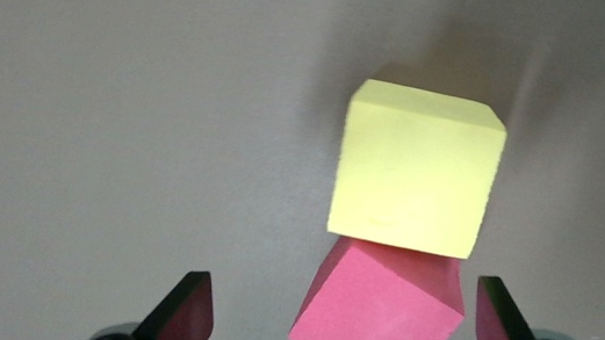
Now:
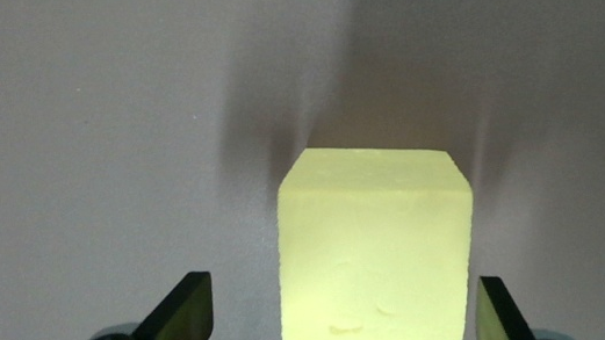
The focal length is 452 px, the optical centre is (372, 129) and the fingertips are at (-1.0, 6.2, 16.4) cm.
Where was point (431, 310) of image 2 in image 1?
[451, 221]
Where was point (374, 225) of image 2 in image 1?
[421, 143]
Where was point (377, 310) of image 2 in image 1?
[409, 212]
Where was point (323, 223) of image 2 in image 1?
[380, 133]
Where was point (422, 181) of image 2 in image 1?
[465, 117]
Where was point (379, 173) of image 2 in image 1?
[430, 106]
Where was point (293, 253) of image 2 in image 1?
[352, 152]
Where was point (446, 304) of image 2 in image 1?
[464, 219]
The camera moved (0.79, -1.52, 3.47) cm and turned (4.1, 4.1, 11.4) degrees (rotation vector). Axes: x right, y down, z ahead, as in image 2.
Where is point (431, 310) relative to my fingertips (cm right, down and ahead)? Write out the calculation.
Same point in image 1: (451, 221)
Lens distortion: small
With the camera's turn undone = (451, 221) rotated by (-4.1, -4.1, -11.4) degrees = (439, 239)
Shift in y = 239 - 310 = -71 px
Pixels from centre = 239 - 129 = 110 px
Depth = (focal length × move down - pixels from centre × move ahead) / shift = (452 × (-1.52) - 110 × 3.47) / (-71) = (-687.04 - 381.7) / (-71) = -1068.74 / (-71) = 15.1 cm
Right of the camera = (x - centre x) × depth / focal length = (431 - 372) × 15.1 / 452 = 2.0 cm
Down from the camera = (y - centre y) × depth / focal length = (310 - 129) × 15.1 / 452 = 6.0 cm
From the fingertips = (right, down, depth) - fingertips = (2.0, 6.0, 15.1) - (-1.0, 6.2, 16.4) = (3.0, -0.2, -1.3) cm
Between the fingers? maybe
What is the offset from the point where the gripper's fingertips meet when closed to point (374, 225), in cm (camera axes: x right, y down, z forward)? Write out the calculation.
Same point in image 1: (421, 143)
Lens distortion: small
With the camera's turn undone = (421, 143) rotated by (-4.1, -4.1, -11.4) degrees = (394, 168)
Shift in y = 168 - 225 = -57 px
Pixels from centre = 168 - 129 = 39 px
Depth = (focal length × move down - pixels from centre × move ahead) / shift = (452 × (-1.52) - 39 × 3.47) / (-57) = (-687.04 - 135.33) / (-57) = -822.37 / (-57) = 14.4 cm
Right of the camera = (x - centre x) × depth / focal length = (374 - 372) × 14.4 / 452 = 0.1 cm
Down from the camera = (y - centre y) × depth / focal length = (225 - 129) × 14.4 / 452 = 3.1 cm
From the fingertips = (right, down, depth) - fingertips = (0.1, 3.1, 14.4) - (-1.0, 6.2, 16.4) = (1.1, -3.1, -2.0) cm
Between the fingers? no
